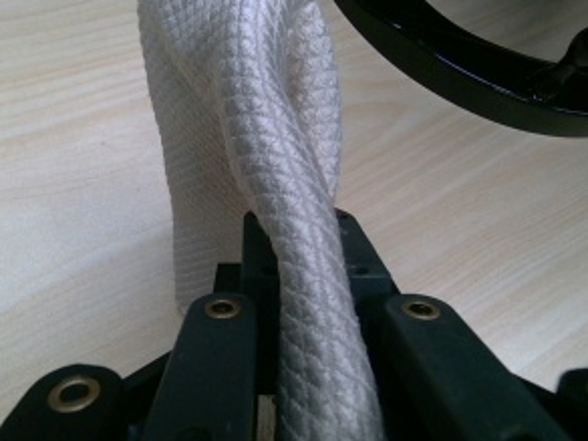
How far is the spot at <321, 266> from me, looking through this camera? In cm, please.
8
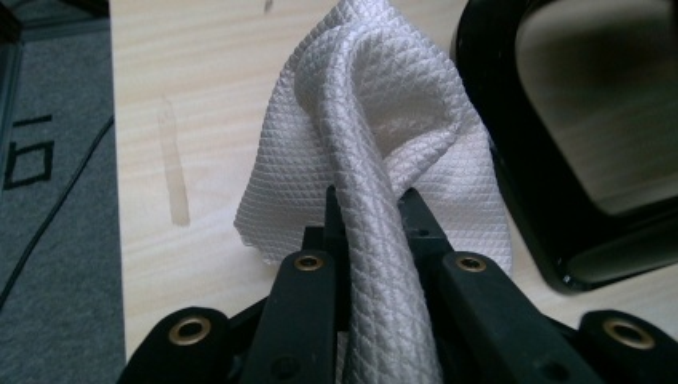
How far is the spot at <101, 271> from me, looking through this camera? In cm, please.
79
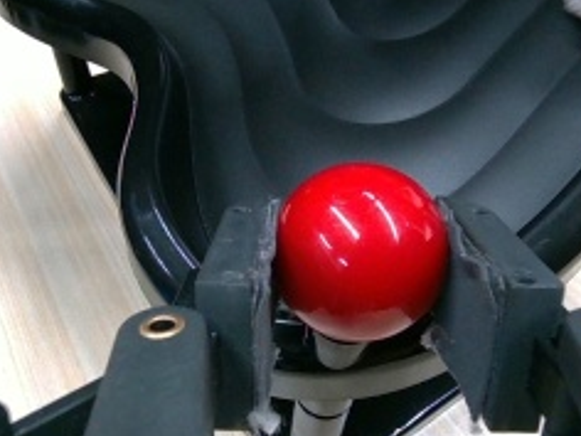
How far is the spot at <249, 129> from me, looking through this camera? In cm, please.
17
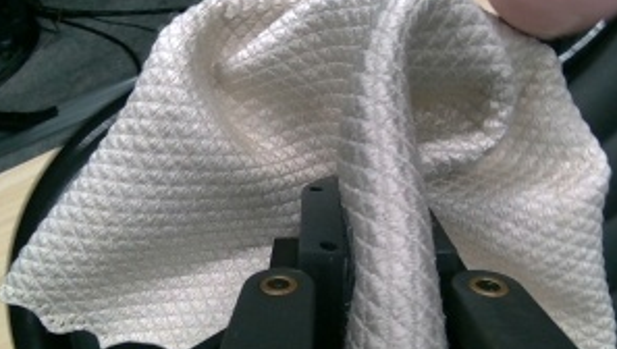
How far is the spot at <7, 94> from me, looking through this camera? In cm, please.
130
